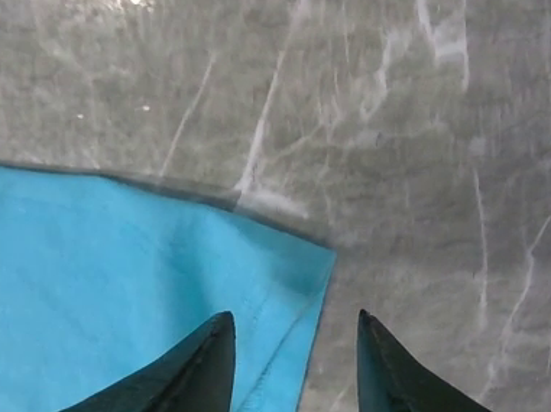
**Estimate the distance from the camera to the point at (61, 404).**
20.8 cm

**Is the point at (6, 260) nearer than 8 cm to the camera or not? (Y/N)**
N

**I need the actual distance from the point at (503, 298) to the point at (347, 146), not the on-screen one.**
7.4 cm

